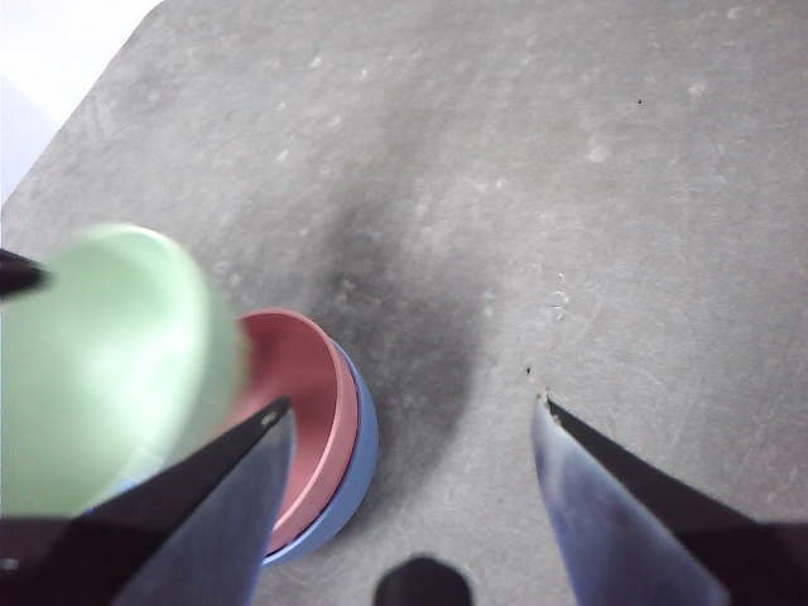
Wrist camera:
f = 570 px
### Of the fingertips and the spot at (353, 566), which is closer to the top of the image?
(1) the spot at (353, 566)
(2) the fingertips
(2) the fingertips

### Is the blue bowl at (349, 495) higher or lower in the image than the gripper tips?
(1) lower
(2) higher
(1) lower

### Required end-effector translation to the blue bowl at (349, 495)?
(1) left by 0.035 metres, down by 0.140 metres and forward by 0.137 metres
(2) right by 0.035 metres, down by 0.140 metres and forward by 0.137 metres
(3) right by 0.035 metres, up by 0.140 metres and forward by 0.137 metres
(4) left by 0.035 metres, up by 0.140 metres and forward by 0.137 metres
(1) left by 0.035 metres, down by 0.140 metres and forward by 0.137 metres

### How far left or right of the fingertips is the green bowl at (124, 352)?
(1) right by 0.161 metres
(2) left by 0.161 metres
(2) left by 0.161 metres

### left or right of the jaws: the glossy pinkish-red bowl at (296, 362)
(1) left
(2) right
(1) left

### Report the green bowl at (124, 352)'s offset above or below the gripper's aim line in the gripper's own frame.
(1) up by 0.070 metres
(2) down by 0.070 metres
(2) down by 0.070 metres

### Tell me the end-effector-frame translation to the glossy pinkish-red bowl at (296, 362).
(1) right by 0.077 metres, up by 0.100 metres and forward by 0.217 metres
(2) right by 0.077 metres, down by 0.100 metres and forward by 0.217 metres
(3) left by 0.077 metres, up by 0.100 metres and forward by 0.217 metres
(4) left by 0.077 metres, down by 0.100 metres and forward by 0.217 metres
(4) left by 0.077 metres, down by 0.100 metres and forward by 0.217 metres

